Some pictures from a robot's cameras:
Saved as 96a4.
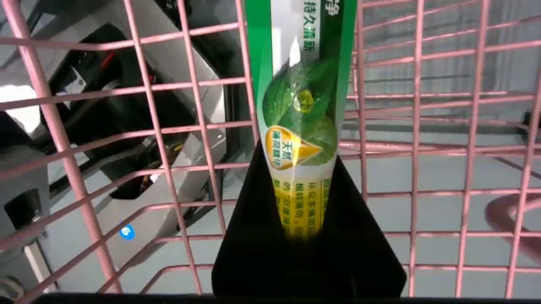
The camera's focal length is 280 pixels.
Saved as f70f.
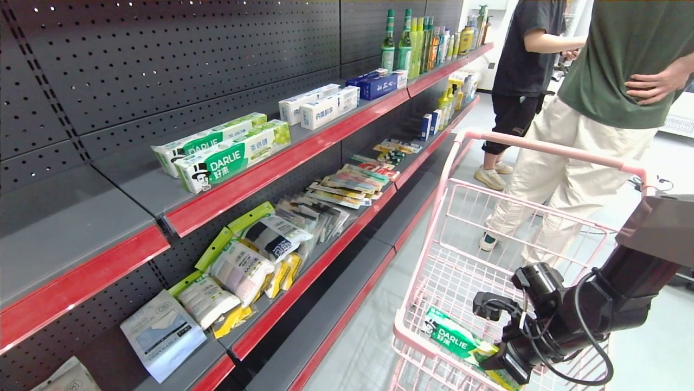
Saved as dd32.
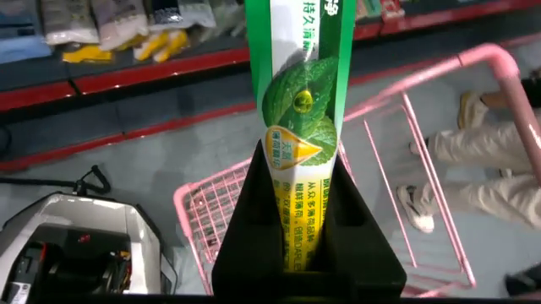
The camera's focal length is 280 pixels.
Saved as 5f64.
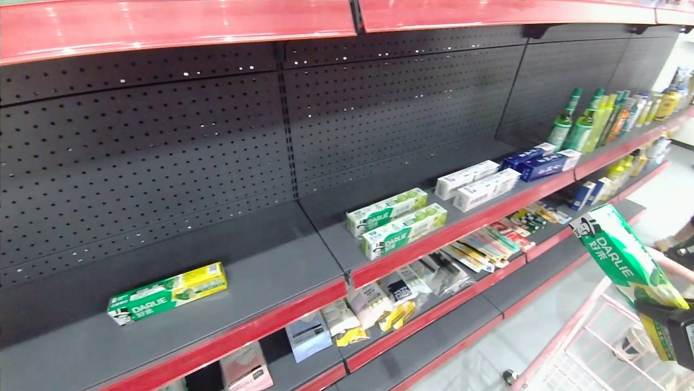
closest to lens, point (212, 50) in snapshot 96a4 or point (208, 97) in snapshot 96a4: point (208, 97) in snapshot 96a4
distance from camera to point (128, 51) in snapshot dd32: 689 millimetres
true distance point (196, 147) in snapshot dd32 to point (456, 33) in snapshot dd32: 1375 millimetres
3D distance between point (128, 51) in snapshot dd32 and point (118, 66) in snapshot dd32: 43 millimetres
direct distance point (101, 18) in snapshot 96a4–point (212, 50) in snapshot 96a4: 235 millimetres
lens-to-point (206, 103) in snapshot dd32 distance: 1095 millimetres
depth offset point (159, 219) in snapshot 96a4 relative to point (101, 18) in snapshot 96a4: 112 millimetres
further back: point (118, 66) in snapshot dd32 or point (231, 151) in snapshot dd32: point (231, 151) in snapshot dd32
